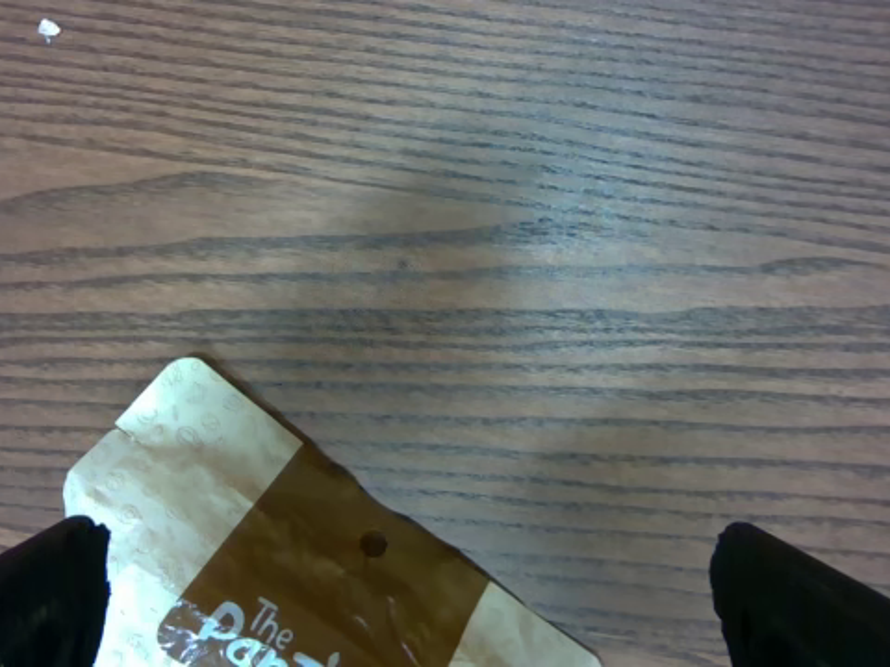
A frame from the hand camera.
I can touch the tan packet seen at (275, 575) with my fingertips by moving 2 inches to the left, 2 inches down and 2 inches forward.
